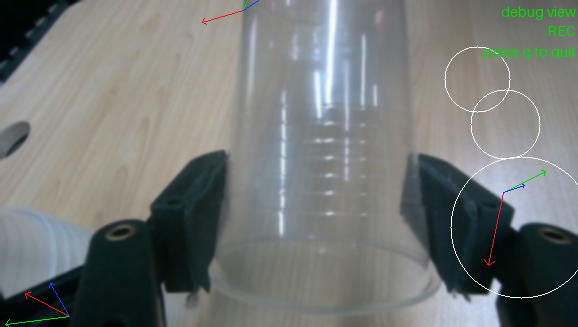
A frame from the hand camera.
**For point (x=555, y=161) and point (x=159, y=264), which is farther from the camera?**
point (x=555, y=161)

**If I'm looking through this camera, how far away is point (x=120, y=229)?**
6.9 cm

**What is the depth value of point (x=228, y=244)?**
8.8 cm

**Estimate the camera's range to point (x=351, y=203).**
8.2 cm

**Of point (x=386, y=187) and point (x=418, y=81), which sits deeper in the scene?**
point (x=418, y=81)

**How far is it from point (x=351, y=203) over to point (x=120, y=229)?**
5.8 cm

